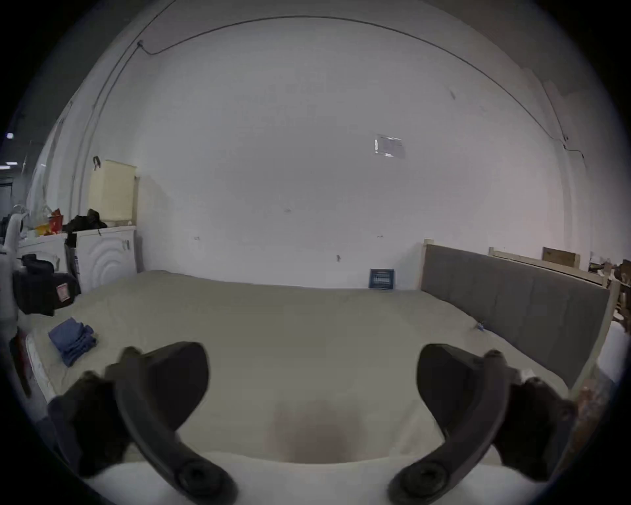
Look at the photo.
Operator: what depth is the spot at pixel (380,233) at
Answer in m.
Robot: about 1.167 m
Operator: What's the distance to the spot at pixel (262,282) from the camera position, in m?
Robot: about 1.174 m
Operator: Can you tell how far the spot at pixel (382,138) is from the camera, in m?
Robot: about 1.076 m
